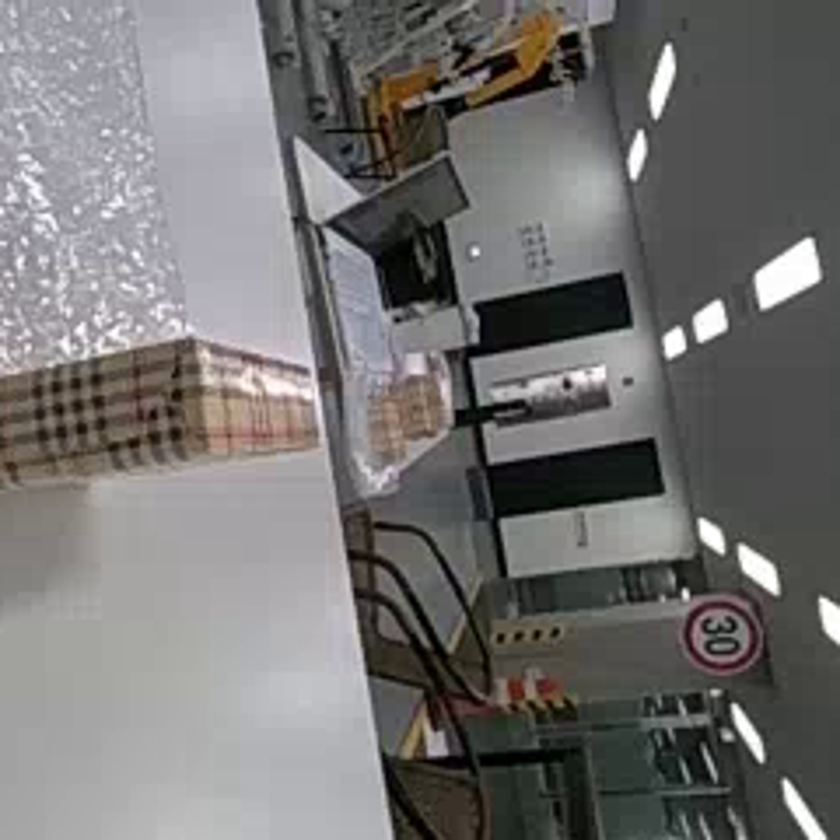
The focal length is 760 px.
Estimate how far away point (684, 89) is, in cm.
668.4
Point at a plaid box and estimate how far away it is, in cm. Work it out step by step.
Location: (85, 421)
Opposite edges: (87, 363), (103, 474)
Size in the image = sqrt((103 - 87)**2 + (474 - 363)**2) = 112 px
True size ~ 3.1 cm
Distance from the camera = focal length * true size / size in the image = 760 * 3.1 / 112 = 21.0 cm
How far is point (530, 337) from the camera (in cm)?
1044.6
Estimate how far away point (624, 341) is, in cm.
1007.2
